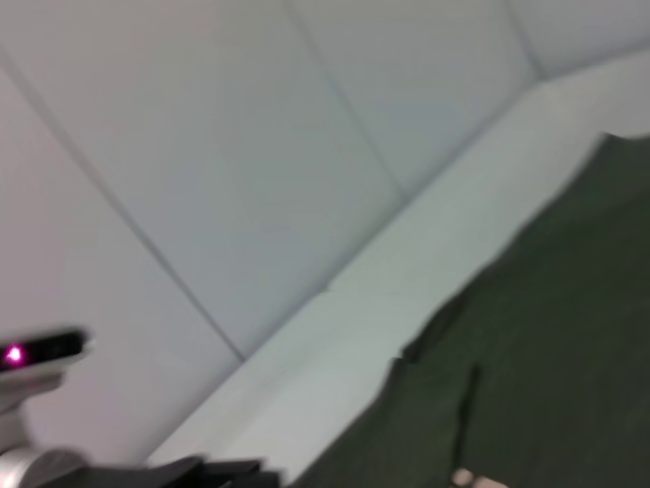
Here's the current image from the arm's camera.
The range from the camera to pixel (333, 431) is 0.61 meters.
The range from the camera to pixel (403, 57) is 1.03 meters.
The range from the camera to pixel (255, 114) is 0.91 meters.
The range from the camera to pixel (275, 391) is 0.76 meters.
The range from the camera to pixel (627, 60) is 0.99 meters.
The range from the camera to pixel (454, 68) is 1.09 meters.
